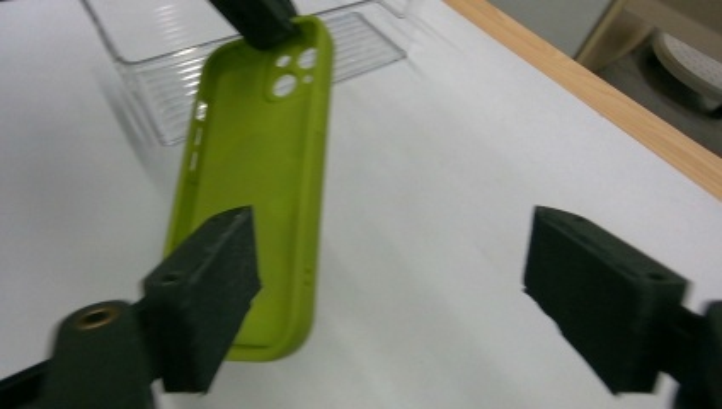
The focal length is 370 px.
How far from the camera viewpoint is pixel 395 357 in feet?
0.704

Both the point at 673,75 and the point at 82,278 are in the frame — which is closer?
the point at 82,278

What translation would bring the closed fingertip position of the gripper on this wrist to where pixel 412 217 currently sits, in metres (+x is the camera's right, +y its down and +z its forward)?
(0.030, 0.003, 0.158)

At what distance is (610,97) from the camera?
1.368 feet

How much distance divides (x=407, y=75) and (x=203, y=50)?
19.6 cm

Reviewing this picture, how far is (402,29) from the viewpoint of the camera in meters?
0.405

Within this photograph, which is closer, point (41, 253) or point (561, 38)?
point (41, 253)

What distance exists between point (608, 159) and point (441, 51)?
0.635 feet

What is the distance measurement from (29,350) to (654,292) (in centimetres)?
26.7

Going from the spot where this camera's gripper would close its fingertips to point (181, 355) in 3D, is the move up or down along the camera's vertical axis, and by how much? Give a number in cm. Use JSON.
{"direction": "down", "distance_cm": 2.0}

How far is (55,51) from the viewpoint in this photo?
12.62 inches

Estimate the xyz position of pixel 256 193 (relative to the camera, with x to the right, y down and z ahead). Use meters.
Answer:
(-0.045, -0.005, 0.162)

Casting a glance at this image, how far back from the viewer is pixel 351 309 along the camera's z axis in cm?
22.7

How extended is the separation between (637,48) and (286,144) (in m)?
2.058

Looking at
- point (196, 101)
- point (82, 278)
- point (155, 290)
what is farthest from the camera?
point (82, 278)

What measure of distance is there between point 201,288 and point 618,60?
198.8 centimetres

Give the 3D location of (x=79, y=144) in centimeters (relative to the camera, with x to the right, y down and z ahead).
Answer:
(-20.6, -4.4, 27.0)

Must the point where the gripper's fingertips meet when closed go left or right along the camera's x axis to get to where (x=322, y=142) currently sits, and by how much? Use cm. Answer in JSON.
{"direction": "left", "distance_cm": 2.5}

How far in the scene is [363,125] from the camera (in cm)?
31.8

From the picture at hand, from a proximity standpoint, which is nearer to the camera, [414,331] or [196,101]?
[196,101]

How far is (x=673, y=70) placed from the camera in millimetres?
1456

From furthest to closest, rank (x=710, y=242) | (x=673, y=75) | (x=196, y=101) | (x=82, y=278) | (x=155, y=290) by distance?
(x=673, y=75), (x=710, y=242), (x=82, y=278), (x=196, y=101), (x=155, y=290)

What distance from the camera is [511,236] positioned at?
0.272 metres

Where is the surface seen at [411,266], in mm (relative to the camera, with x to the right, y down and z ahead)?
(34, 42, 248)

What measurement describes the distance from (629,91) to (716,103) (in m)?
0.357

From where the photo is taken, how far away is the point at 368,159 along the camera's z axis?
0.297m

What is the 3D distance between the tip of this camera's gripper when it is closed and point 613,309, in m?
0.060
